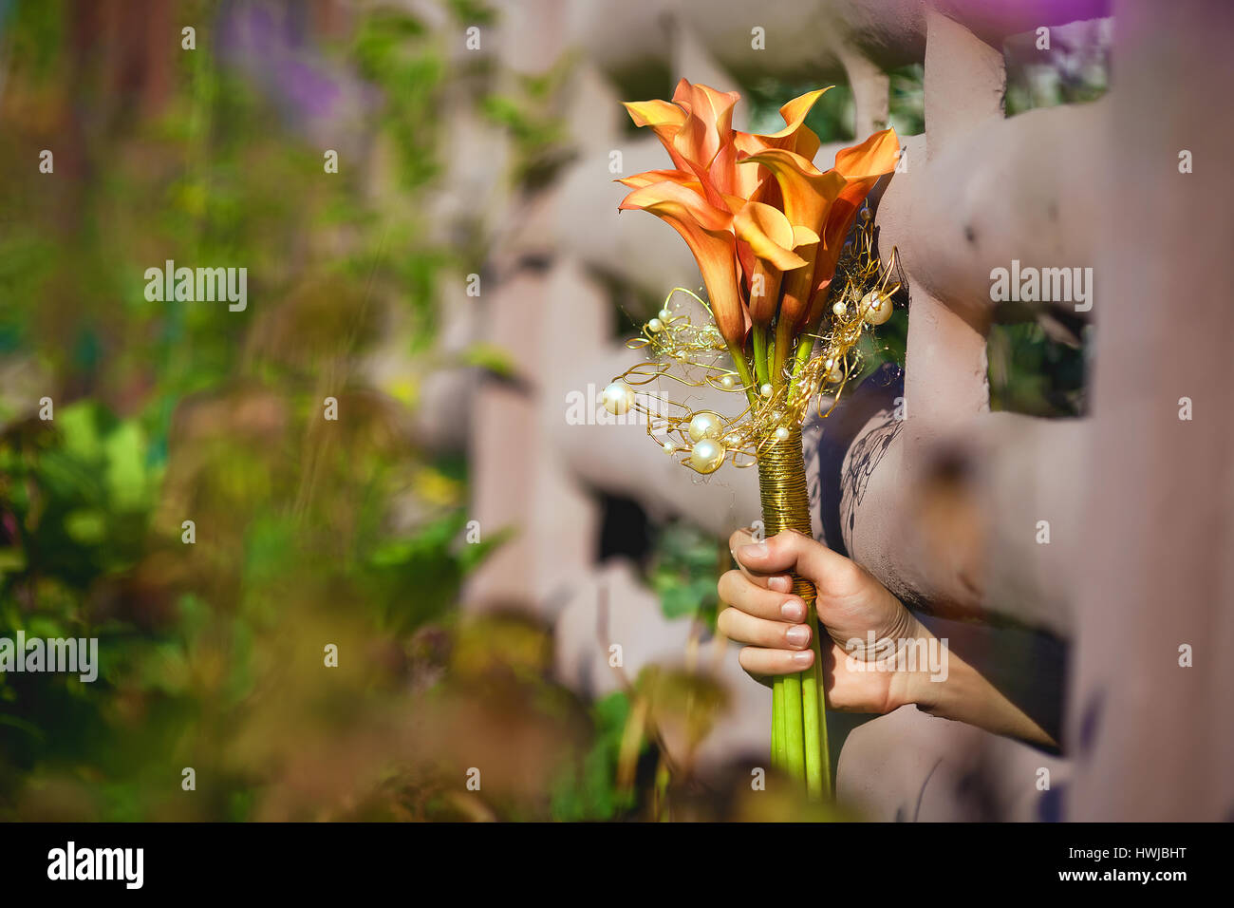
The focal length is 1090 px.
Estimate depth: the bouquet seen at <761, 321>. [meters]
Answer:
0.52 meters
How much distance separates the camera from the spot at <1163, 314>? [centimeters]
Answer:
48 centimeters
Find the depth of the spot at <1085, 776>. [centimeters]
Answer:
49 centimeters
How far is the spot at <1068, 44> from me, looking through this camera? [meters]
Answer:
0.61 meters
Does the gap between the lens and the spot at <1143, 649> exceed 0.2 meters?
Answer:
Yes
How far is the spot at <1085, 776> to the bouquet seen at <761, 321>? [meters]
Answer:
0.25 meters
